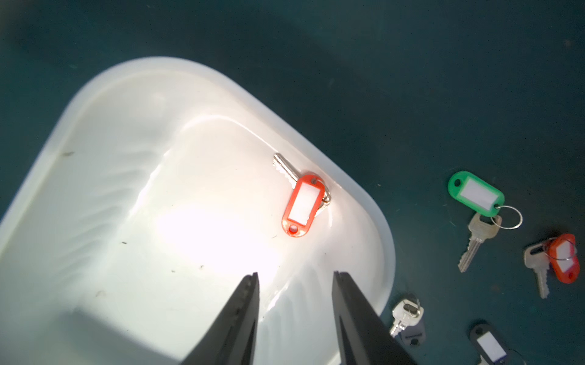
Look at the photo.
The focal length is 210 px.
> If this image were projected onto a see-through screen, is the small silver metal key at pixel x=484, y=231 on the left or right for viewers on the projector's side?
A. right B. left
A
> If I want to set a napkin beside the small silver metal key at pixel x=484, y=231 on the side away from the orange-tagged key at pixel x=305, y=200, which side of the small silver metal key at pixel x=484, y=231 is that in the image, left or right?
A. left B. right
B
